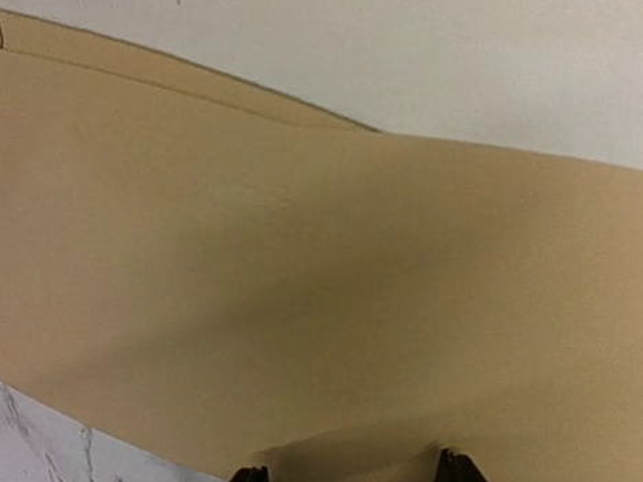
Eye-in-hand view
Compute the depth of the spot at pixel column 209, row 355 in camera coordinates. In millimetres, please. Approx. 102mm.
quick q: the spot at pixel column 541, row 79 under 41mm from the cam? Nope.
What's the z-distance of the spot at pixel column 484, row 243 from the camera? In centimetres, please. Approx. 9.4cm.
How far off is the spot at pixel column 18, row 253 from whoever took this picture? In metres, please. Approx. 0.111m.
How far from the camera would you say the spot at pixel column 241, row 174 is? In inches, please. Approx. 4.0in.
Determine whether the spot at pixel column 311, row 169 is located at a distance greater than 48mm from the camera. Yep.
